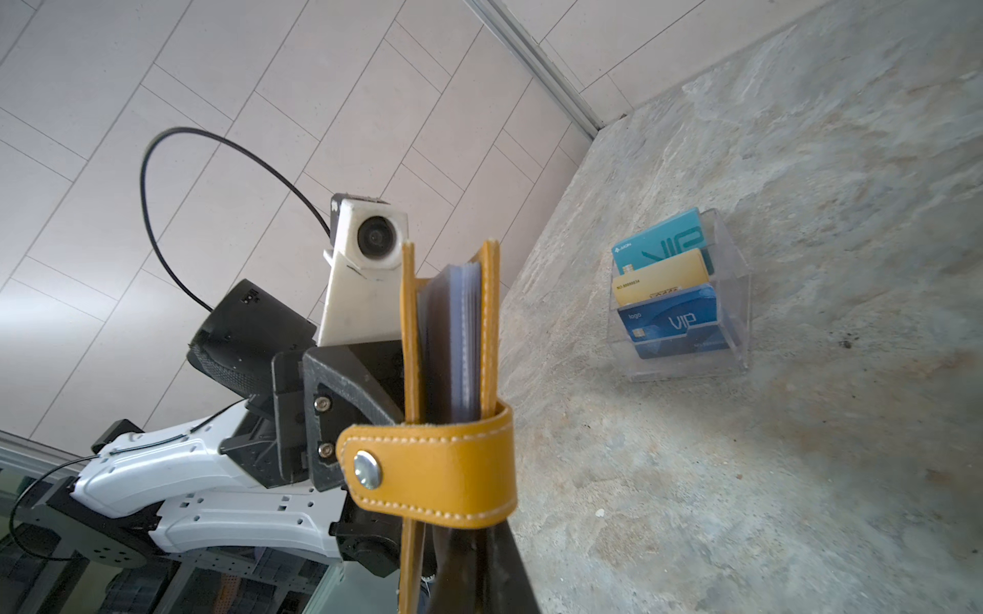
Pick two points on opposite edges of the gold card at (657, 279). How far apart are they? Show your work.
Real size ≈ 8.6 cm
Opposite edges: (613, 294), (704, 264)
Size in the image = √((704 − 613)² + (294 − 264)²) = 96 px
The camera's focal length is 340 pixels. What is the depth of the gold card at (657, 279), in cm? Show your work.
Depth = focal length × real size / size in the image = 340 × 8.6 / 96 = 30.5 cm
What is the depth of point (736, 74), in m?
0.47
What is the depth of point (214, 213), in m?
0.58
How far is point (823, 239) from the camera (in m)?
0.28
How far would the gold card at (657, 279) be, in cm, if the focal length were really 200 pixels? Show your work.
Depth = focal length × real size / size in the image = 200 × 8.6 / 96 = 17.9 cm
